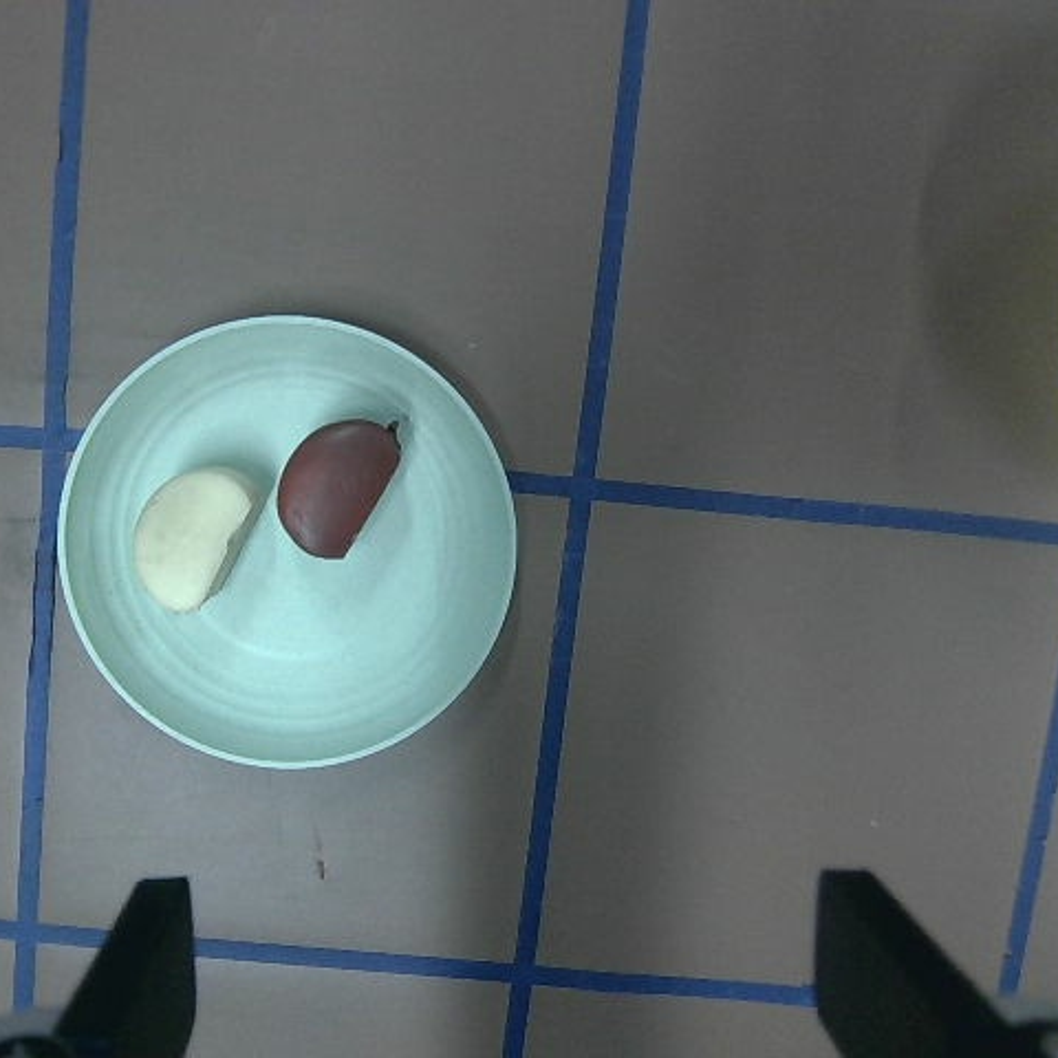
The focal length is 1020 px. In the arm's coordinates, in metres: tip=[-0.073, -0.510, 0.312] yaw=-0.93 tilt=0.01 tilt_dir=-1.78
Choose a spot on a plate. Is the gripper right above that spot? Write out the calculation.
Plate: at (311, 662)
Where the gripper would land: (439, 579)
Gap right in the image ≈ -0.060 m
Gap up in the image ≈ -0.039 m
Image right, in the arm's axes = (cos(yaw), sin(yaw)) = (cos(-0.93), sin(-0.93)) = (0.598, -0.802)
Image up, in the arm's axes = (-sin(yaw), cos(yaw)) = (0.802, 0.598)
Move = gap right × image right + gap up × image up = -0.060 × (0.598, -0.802) + (-0.039) × (0.802, 0.598) = (-0.067, 0.025) m
Goal = tip + move = (-0.073, -0.510) + (-0.067, 0.025) = (-0.140, -0.485) m
Length of the move = √((-0.067)² + 0.025²) = 0.072 m
Lined up (within 0.02 m)? 0.072 ≥ 0.02, so no
